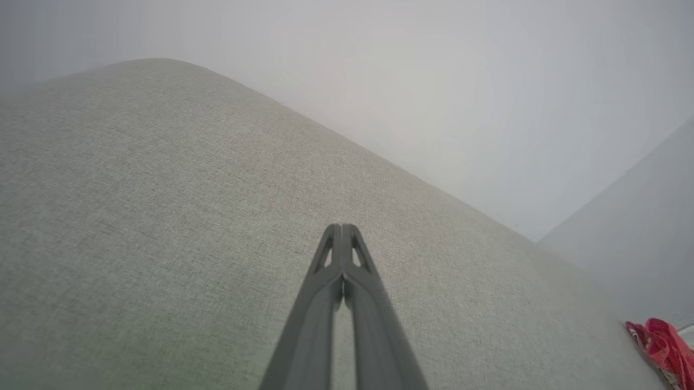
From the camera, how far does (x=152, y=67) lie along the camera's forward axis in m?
0.37

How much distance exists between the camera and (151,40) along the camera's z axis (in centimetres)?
58.9

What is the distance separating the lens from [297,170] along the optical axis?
12.25 inches

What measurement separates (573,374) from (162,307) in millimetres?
407

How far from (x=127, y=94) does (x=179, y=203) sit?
185 mm

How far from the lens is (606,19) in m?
0.47

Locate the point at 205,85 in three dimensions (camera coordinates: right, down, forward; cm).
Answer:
(-20.8, -15.0, 39.2)

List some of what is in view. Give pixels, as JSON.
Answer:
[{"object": "garment", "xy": [661, 346]}]

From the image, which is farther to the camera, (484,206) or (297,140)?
(484,206)

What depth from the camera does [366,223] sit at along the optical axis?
29.0 cm

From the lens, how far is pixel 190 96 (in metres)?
0.34

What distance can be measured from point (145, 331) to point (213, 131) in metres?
0.22

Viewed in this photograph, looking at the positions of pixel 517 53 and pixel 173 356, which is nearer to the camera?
pixel 173 356

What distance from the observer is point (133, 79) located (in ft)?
1.07

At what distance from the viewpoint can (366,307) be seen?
2.60 inches

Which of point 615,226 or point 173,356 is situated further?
point 615,226

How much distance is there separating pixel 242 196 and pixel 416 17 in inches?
19.08

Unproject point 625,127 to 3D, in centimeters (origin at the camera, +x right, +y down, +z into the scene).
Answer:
(66.0, -13.7, 58.6)
